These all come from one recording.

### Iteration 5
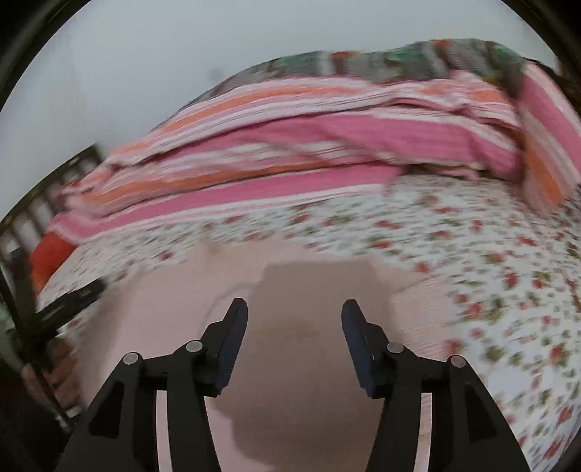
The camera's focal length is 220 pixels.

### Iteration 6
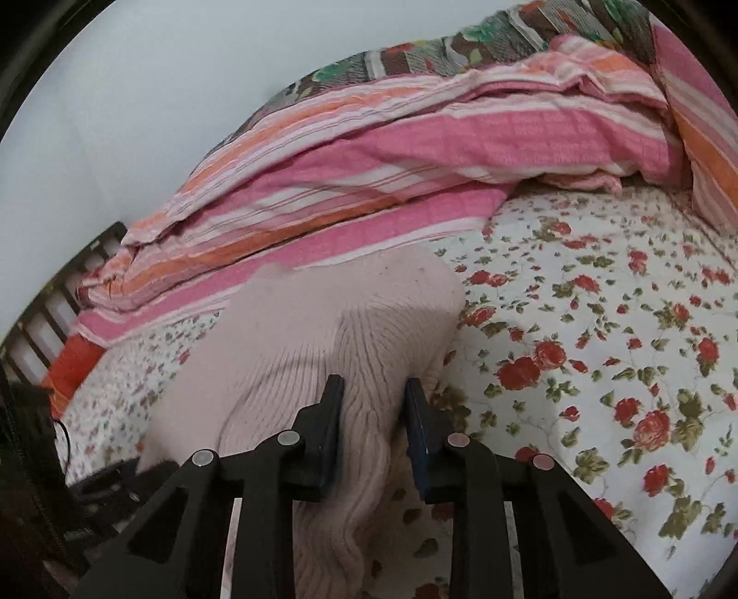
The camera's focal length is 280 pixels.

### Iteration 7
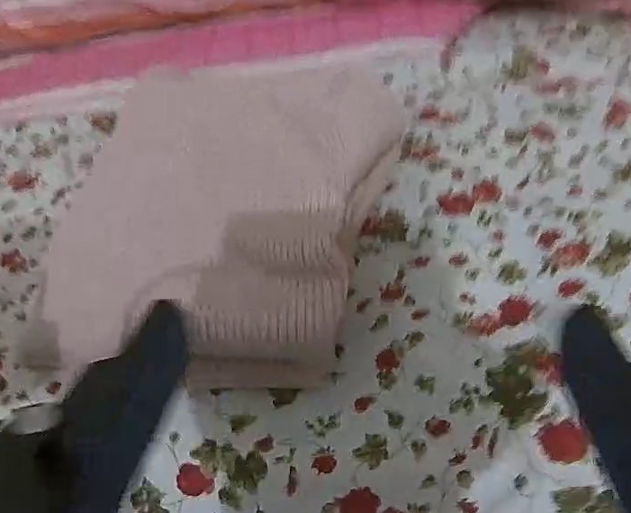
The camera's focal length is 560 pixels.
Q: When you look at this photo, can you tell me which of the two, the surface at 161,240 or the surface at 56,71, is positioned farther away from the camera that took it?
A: the surface at 56,71
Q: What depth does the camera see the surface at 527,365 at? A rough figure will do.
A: roughly 10 inches
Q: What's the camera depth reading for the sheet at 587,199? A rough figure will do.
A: roughly 12 inches
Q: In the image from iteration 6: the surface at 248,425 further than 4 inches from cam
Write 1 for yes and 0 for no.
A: 1
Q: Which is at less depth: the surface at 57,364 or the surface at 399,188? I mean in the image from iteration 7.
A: the surface at 57,364
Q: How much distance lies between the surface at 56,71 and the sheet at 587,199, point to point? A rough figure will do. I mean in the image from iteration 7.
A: roughly 21 inches
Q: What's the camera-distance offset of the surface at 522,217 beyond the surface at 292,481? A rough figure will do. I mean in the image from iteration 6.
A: roughly 8 inches
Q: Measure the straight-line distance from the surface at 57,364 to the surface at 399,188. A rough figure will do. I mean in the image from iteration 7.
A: roughly 9 inches
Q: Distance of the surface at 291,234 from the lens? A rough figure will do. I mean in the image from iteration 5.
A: roughly 12 inches
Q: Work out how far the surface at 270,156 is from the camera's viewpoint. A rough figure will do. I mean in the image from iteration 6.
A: roughly 13 inches
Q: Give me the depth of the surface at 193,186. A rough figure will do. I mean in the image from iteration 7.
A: roughly 13 inches
